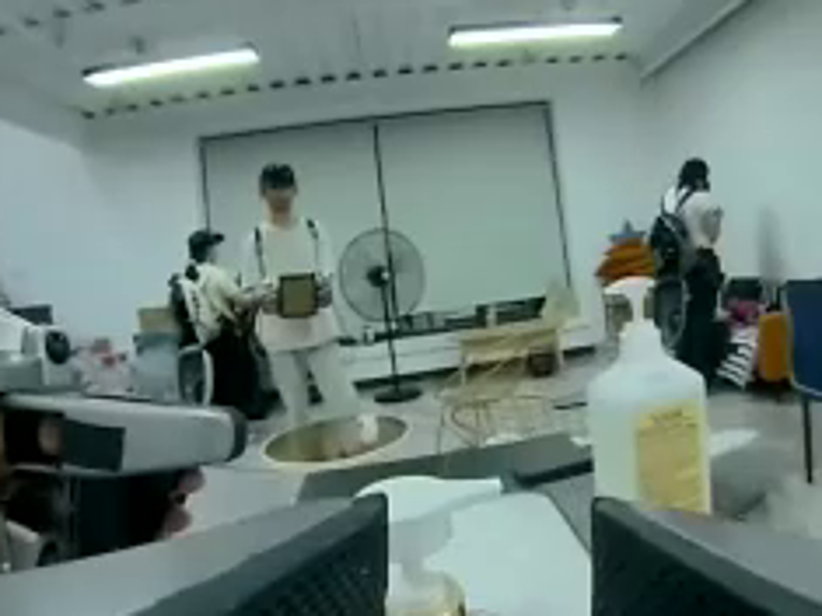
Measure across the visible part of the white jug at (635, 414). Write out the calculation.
Actual span ≈ 11.1 cm
Opposite edges: (585, 414), (708, 414)
Span in the image = 708 - 585 = 123 px
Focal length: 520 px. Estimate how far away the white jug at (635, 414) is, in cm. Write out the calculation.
Distance = focal length × actual span / span in the image = 520 × 11.1 / 123 = 46.9 cm
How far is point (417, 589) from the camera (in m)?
0.183
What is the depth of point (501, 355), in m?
4.515
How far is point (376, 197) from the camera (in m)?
5.045
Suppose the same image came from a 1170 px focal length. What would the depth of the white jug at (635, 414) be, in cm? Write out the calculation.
Distance = focal length × actual span / span in the image = 1170 × 11.1 / 123 = 105.6 cm
